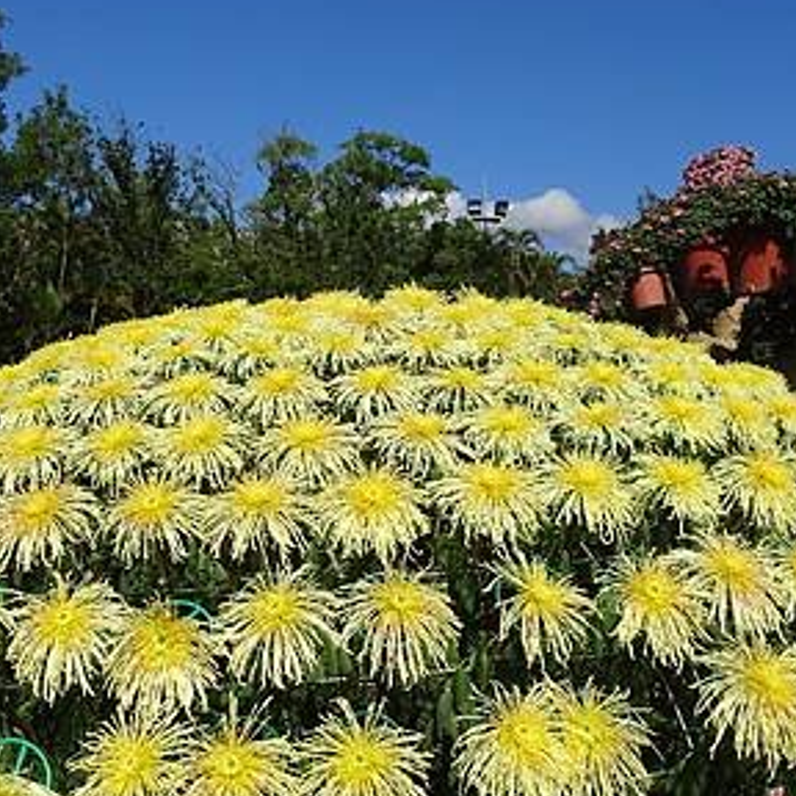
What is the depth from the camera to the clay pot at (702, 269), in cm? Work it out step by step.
Opposite edges: (706, 243), (706, 295)
Real size across the line of sight ≈ 21.1 cm
Size in the image = 295 - 243 = 52 px
Focal length ≈ 1270 px
Distance from the camera = focal length × real size / size in the image = 1270 × 21.1 / 52 = 515.3 cm
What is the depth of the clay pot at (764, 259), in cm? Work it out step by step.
Opposite edges: (760, 230), (760, 295)
Real size across the line of sight ≈ 26.2 cm
Size in the image = 295 - 230 = 65 px
Distance from the camera = focal length × real size / size in the image = 1270 × 26.2 / 65 = 511.9 cm
